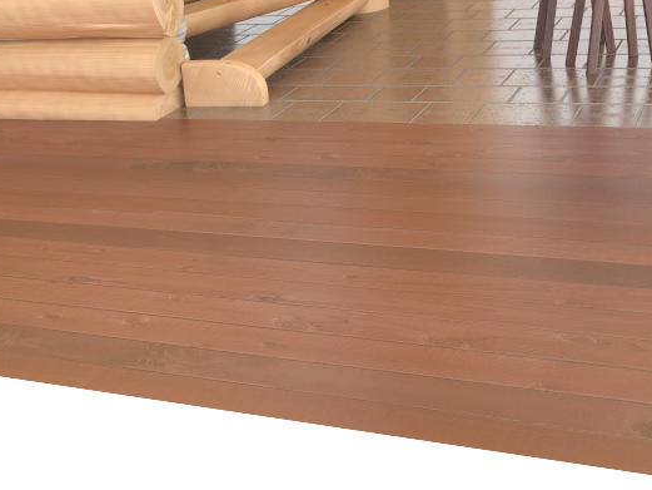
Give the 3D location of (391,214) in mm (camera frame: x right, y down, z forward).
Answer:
(267, -126, 4675)

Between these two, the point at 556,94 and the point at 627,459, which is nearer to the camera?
the point at 627,459

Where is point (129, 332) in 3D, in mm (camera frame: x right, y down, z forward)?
(-671, 301, 3761)

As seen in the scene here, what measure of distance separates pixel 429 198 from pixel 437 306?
1104 mm

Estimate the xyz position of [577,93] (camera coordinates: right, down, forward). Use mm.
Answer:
(1377, -838, 6289)

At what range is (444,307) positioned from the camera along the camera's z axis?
379cm

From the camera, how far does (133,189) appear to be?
5253mm

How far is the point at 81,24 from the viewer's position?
21.1 ft

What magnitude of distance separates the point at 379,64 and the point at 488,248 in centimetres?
337

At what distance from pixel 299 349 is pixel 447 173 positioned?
71.3 inches

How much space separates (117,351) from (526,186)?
2087 millimetres

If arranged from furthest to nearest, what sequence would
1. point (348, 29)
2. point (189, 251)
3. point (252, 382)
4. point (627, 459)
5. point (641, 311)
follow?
point (348, 29) → point (189, 251) → point (641, 311) → point (252, 382) → point (627, 459)

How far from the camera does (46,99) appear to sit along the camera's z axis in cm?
672

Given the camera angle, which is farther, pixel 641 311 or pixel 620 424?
pixel 641 311

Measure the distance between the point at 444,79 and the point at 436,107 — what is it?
2.13 feet

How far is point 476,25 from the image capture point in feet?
27.4

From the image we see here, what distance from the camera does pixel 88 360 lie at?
358cm

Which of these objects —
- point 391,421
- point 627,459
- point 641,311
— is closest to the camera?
point 627,459

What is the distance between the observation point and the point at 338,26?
8.81 meters

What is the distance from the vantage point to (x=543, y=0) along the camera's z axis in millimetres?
7320

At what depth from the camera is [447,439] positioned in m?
3.02

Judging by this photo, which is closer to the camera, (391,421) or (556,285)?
(391,421)

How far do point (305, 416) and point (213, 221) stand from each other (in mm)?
1742
